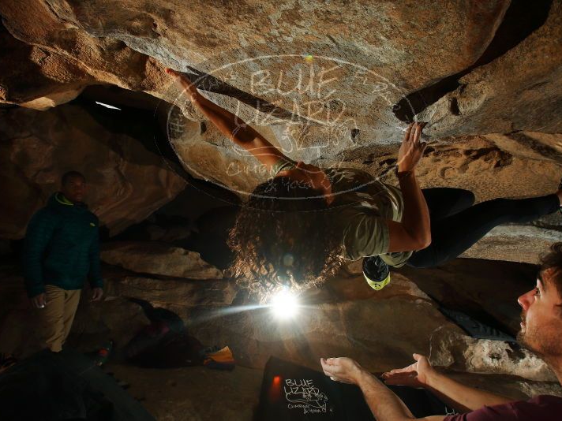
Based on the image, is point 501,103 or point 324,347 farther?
point 324,347

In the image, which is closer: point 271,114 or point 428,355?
point 271,114

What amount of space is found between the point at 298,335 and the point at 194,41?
460 centimetres

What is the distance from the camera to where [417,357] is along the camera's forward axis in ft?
7.24

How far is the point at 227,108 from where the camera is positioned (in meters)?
2.19

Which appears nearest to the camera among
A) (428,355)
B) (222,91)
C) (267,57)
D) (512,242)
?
(267,57)

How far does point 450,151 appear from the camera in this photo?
104 inches

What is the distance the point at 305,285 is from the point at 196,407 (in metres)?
2.64

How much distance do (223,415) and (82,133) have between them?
3.67m

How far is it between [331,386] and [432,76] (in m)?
3.79

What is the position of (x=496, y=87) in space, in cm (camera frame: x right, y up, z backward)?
(97, 55, -149)

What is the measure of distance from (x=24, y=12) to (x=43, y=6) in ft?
0.58

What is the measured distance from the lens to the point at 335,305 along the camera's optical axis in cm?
533

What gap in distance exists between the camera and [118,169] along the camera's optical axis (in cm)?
447

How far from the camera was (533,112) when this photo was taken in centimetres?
170

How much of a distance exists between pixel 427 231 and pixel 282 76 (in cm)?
109

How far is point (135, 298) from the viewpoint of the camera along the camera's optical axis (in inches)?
196

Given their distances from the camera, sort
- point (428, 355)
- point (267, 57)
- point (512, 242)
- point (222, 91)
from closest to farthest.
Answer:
point (267, 57) → point (222, 91) → point (512, 242) → point (428, 355)

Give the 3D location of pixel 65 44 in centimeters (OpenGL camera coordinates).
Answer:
(-120, 93, -194)

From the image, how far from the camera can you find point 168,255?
15.9 feet

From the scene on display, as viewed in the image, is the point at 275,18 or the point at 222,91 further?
the point at 222,91

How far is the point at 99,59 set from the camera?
2.09 meters

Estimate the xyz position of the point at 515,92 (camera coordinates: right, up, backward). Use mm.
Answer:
(1075, 542, -1515)
